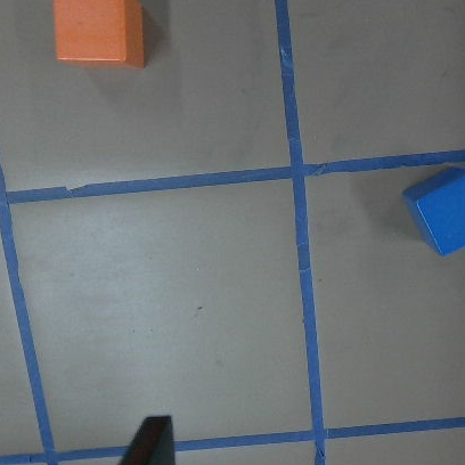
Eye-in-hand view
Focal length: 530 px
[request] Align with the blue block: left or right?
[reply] right
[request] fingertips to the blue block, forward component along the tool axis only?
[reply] 23.6cm
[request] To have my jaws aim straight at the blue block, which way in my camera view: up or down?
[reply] up
